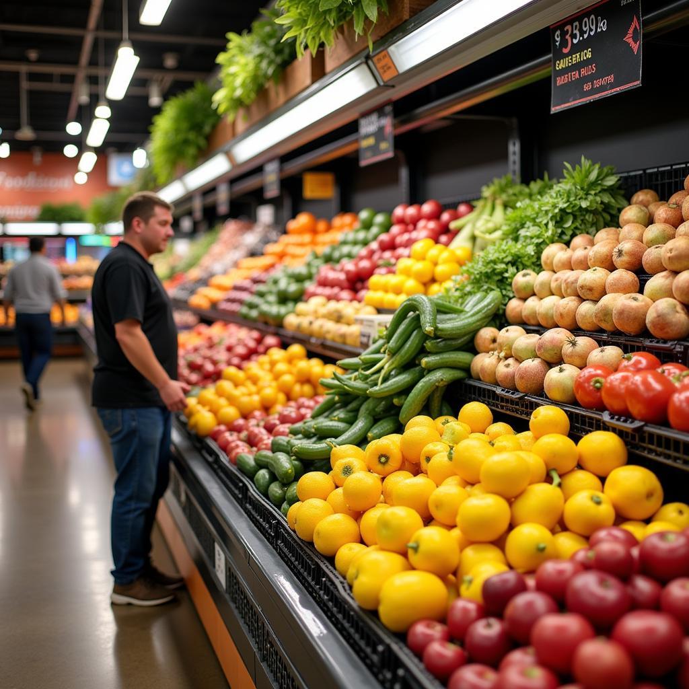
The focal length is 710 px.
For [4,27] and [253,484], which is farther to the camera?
[4,27]

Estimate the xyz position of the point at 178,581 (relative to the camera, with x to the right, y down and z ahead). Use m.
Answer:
(-0.90, 1.29, 3.89)

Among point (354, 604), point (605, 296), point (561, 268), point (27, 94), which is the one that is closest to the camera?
point (354, 604)

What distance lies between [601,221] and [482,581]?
1.66 meters

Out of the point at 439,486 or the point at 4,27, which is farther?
the point at 4,27

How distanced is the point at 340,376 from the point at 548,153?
164cm

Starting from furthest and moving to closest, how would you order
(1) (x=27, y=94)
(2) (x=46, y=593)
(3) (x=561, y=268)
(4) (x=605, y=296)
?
(1) (x=27, y=94), (2) (x=46, y=593), (3) (x=561, y=268), (4) (x=605, y=296)

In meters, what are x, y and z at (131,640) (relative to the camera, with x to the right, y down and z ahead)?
(-0.99, 1.38, 3.32)

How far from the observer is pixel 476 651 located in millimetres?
1362

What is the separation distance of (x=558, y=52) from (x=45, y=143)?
21.9m

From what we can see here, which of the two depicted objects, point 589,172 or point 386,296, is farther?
point 386,296

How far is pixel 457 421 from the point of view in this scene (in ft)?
7.59

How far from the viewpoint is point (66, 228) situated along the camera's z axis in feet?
59.6

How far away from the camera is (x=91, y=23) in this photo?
10586mm

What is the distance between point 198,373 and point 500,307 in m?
3.21

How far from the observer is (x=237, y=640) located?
104 inches

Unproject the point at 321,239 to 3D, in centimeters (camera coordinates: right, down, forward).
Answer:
(-21, -93, 630)

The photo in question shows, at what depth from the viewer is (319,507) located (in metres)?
2.17

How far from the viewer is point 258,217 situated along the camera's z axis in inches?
356

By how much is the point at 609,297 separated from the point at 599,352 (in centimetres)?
20

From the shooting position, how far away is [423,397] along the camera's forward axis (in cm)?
260

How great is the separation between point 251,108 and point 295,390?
6.83ft

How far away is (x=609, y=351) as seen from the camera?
78.7 inches
